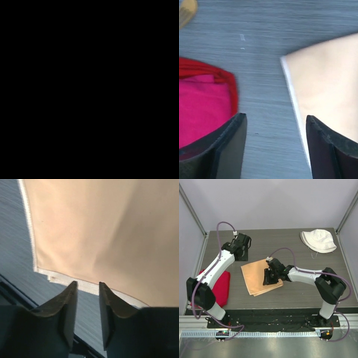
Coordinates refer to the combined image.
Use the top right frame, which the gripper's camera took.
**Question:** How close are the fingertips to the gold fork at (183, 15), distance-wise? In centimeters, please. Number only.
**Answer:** 27.6

